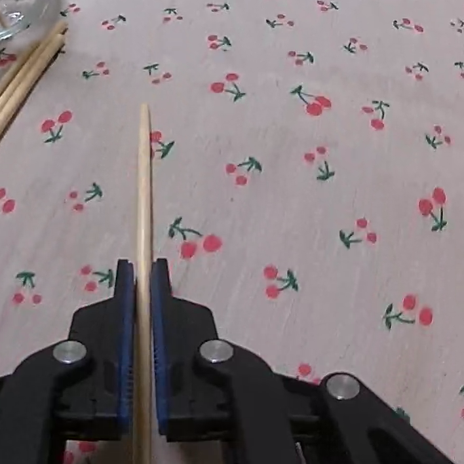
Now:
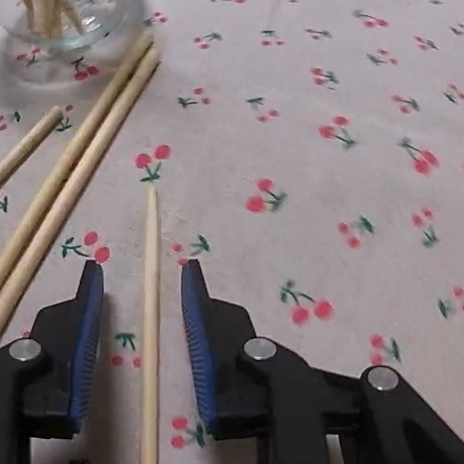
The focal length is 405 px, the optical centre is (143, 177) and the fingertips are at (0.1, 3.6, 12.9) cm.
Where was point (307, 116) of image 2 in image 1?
[199, 76]
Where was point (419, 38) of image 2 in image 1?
[320, 1]
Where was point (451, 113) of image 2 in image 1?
[349, 63]
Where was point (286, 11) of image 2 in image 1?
out of view
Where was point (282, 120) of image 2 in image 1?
[175, 81]
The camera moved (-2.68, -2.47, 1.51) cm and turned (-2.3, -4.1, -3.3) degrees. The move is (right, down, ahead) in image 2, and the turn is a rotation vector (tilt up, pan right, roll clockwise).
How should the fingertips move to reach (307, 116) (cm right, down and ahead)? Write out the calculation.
Same point in image 1: (199, 76)
Lens distortion: too large to triangulate
Depth ≈ 15.3 cm
Right of the camera ≈ 6.6 cm
Down from the camera ≈ -2.5 cm
From the fingertips = (right, down, depth) − fingertips = (6.6, -2.5, 15.3) − (0.1, 3.6, 12.9) = (6.5, -6.1, 2.4) cm
Between the fingers? no
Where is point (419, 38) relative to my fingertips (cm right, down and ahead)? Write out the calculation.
Same point in image 1: (320, 1)
Lens distortion: too large to triangulate
Depth ≈ 16.1 cm
Right of the camera ≈ 14.0 cm
Down from the camera ≈ -7.0 cm
From the fingertips = (right, down, depth) − fingertips = (14.0, -7.0, 16.1) − (0.1, 3.6, 12.9) = (13.9, -10.6, 3.2) cm
Between the fingers? no
